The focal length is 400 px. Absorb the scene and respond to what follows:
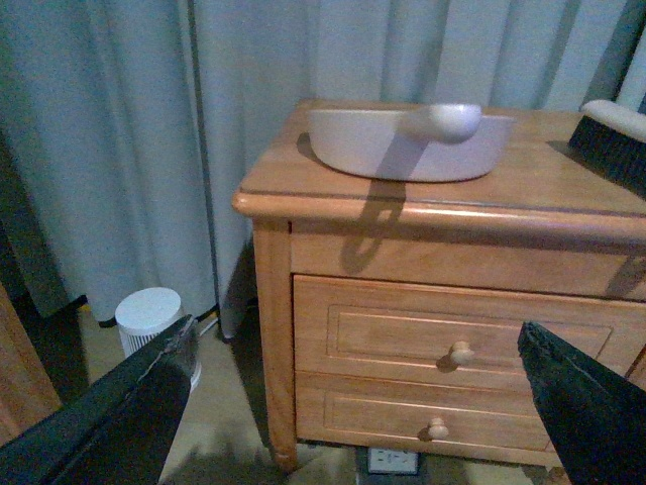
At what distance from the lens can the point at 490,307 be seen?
405 millimetres

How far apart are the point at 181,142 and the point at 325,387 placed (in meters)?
0.48

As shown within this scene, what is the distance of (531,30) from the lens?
59.9 centimetres

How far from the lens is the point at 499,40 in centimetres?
58.9

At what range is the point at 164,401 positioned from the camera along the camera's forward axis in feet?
0.28

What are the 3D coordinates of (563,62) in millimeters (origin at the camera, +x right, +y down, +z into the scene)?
(364, -281, 603)

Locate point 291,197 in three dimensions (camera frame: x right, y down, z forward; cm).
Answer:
(-2.8, -4.5, 35.5)

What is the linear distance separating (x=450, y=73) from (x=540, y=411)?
627 mm

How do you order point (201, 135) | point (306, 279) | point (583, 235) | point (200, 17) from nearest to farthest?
point (583, 235), point (306, 279), point (200, 17), point (201, 135)

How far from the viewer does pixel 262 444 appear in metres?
0.66

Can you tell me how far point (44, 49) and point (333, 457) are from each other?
0.75 metres

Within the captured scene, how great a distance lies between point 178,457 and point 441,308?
496 millimetres

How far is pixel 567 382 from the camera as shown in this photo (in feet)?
0.27

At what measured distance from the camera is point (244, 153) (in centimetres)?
72.0

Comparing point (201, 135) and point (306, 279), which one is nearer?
point (306, 279)

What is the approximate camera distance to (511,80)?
2.096ft

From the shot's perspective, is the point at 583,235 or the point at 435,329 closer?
the point at 583,235

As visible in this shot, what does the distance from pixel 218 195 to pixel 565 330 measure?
1.835ft

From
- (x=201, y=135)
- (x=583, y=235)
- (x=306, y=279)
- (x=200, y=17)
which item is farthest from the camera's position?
(x=201, y=135)

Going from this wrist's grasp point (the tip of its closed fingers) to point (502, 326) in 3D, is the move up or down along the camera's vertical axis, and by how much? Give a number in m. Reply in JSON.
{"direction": "down", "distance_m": 0.060}

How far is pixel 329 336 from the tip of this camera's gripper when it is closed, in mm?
358

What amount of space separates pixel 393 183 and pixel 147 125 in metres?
0.48

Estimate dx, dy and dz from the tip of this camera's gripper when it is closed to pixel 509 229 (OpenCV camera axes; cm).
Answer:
(14.9, -3.7, 23.8)

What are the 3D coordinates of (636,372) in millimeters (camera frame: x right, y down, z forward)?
(334, 132, 424)

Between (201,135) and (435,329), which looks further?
(201,135)

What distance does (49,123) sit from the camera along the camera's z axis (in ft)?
2.07

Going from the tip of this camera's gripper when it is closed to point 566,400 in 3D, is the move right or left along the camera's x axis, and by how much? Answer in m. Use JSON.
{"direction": "right", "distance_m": 0.043}
